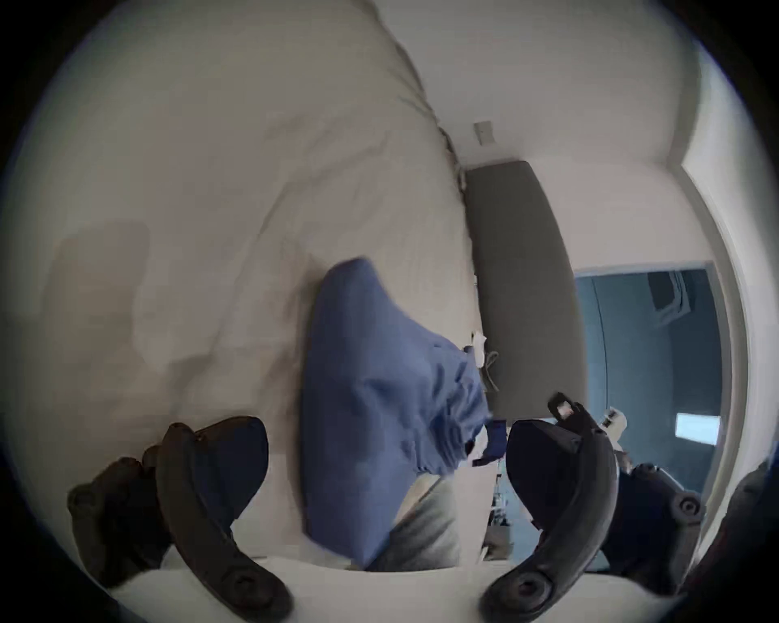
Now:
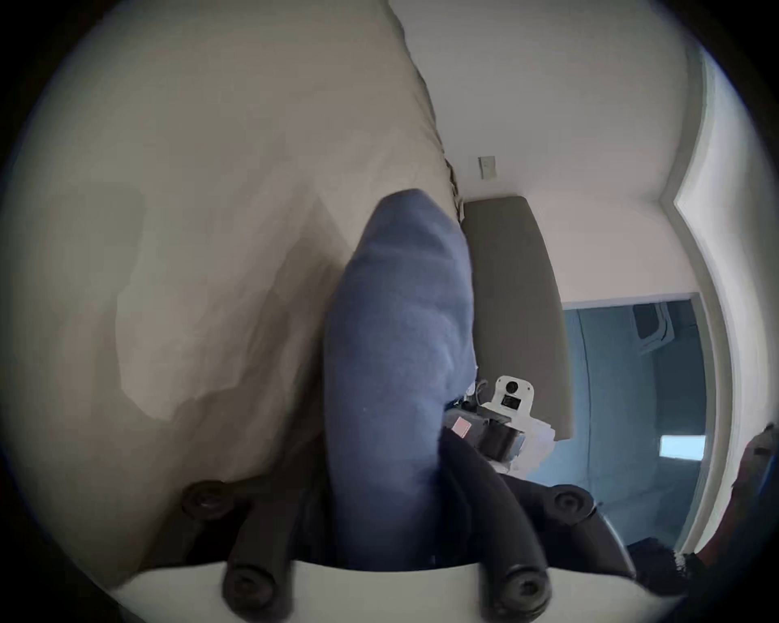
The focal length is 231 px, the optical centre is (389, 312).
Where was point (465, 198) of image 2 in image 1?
[466, 165]
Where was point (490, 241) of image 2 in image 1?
[494, 210]
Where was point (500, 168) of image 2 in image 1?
[497, 134]
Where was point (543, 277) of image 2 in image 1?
[551, 244]
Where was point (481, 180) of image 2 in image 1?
[480, 146]
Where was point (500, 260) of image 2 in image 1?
[505, 228]
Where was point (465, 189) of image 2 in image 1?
[465, 156]
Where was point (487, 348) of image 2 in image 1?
[495, 320]
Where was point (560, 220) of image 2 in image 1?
[567, 186]
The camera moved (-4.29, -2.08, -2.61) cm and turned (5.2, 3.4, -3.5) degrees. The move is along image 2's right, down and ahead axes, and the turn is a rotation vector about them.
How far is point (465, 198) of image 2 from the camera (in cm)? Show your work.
In image 1: (466, 165)
Lens distortion: too large to triangulate
Depth ≈ 142.8 cm
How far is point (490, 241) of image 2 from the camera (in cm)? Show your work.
In image 1: (494, 210)
Lens distortion: too large to triangulate
Depth ≈ 125.9 cm
